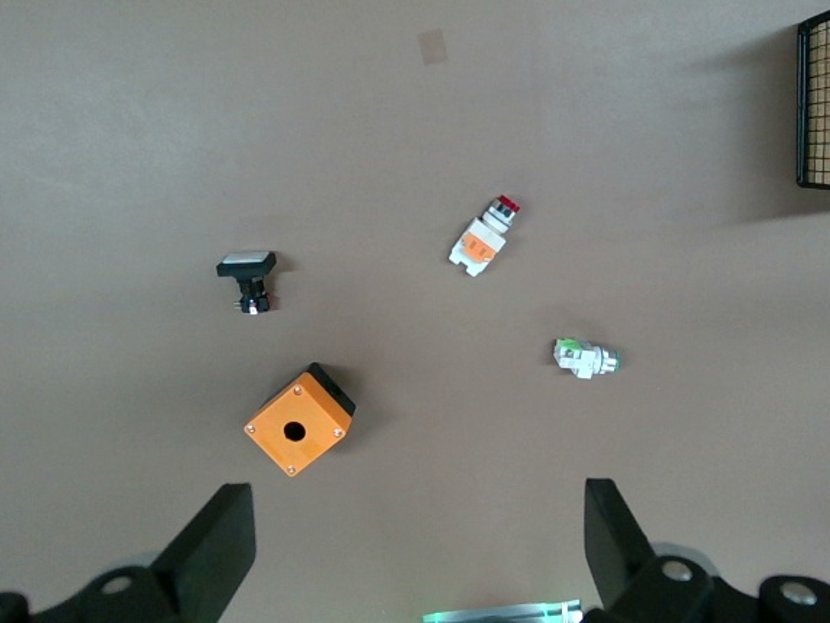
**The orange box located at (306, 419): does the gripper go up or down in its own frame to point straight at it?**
You'd move down.

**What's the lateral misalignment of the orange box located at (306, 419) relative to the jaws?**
From here, 14.1 centimetres to the left.

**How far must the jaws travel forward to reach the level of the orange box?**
Estimated 38.4 centimetres.

